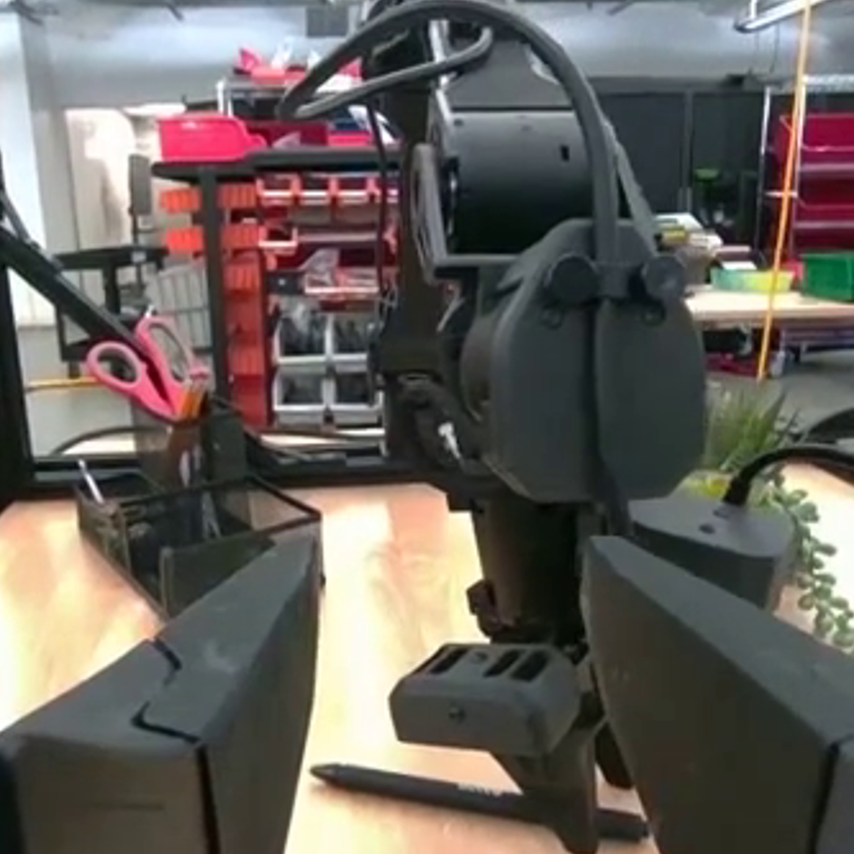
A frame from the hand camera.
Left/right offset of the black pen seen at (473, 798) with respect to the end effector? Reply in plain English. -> The horizontal offset in the image from the tool tip to the black pen seen at (473, 798) is 31 millimeters to the right.
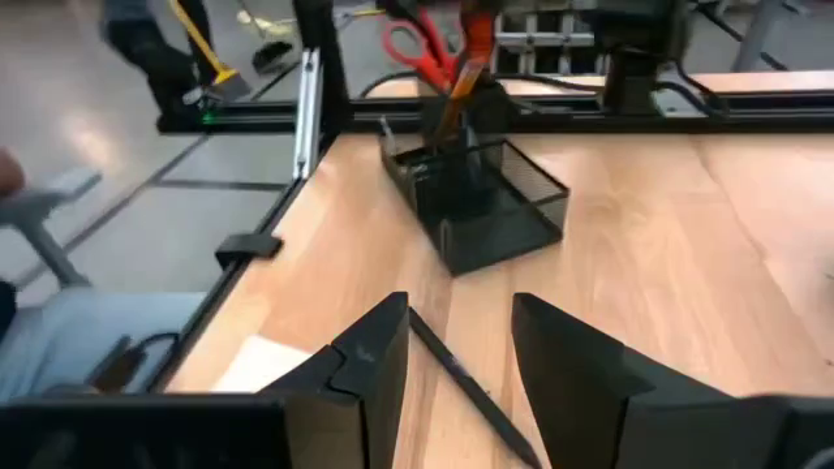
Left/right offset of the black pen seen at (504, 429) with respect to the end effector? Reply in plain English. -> The horizontal offset in the image from the tool tip to the black pen seen at (504, 429) is 39 millimeters to the right.
